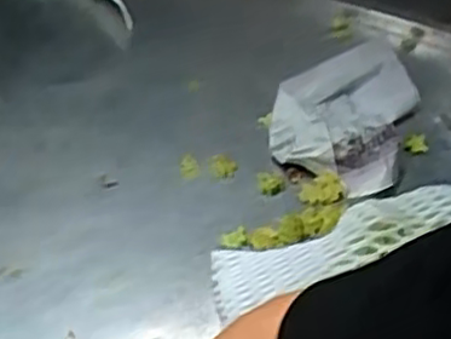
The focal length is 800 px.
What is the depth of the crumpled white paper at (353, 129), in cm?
77.6
